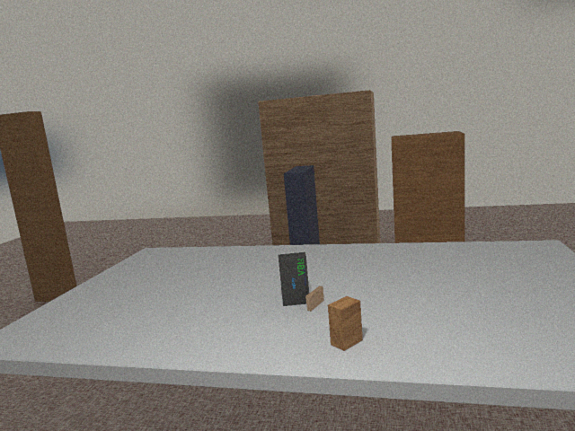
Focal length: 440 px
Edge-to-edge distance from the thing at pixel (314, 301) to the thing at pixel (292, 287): 1.1 centimetres
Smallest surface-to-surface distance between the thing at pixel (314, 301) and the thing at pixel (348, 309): 11.7 centimetres
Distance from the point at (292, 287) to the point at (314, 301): 5.1 centimetres
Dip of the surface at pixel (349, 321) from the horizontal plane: 90 degrees
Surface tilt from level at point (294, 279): 90 degrees
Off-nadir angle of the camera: 78 degrees
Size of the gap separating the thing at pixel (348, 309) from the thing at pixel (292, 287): 15.0 centimetres
